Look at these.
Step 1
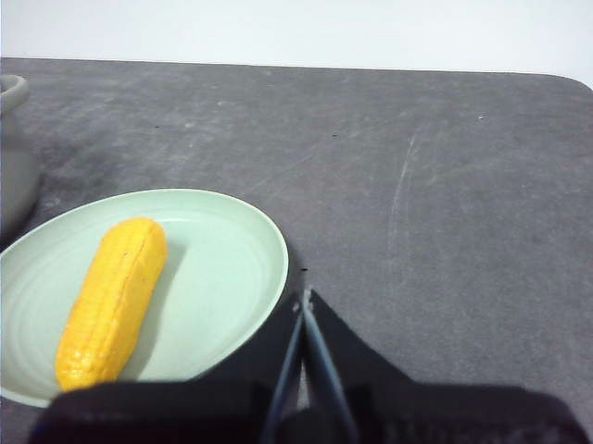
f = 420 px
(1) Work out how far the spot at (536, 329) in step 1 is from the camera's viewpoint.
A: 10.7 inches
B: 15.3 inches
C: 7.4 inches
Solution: A
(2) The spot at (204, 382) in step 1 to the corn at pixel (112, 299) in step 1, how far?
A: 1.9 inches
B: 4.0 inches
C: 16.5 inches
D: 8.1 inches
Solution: D
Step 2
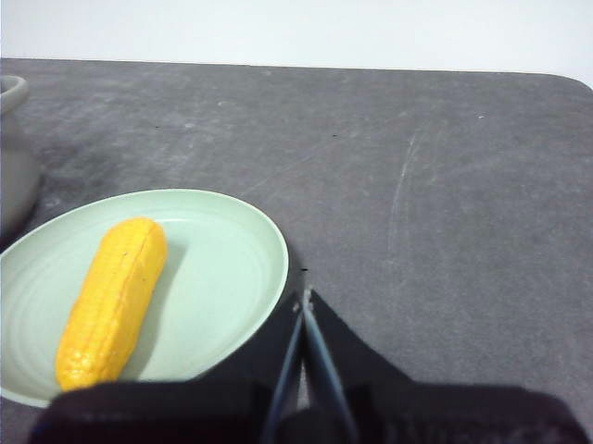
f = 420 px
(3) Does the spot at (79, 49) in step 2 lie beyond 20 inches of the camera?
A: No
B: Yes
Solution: B
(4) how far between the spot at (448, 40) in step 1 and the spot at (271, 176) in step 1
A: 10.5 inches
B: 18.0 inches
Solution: B
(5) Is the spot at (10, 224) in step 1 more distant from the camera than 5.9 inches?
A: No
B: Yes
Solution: B
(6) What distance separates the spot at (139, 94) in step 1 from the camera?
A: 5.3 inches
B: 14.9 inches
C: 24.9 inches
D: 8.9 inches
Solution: C
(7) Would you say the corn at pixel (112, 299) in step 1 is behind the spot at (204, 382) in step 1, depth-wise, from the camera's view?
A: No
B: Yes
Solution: B
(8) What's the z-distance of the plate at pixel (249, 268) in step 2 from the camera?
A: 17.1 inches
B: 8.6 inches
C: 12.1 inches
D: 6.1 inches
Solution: C
